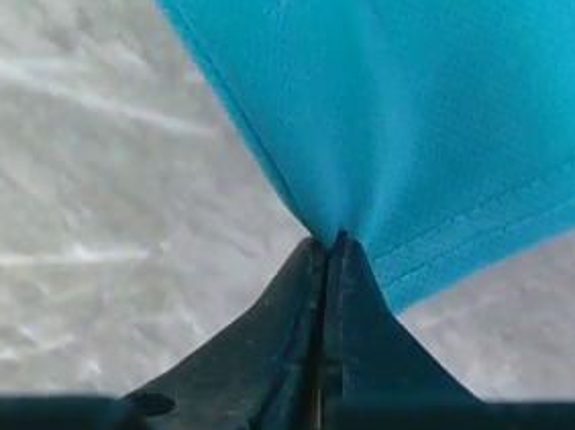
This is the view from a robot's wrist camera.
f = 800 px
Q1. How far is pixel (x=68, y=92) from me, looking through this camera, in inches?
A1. around 6.4 in

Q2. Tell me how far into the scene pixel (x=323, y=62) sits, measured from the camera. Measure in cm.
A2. around 15.1 cm

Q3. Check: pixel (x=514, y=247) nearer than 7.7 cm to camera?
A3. nope

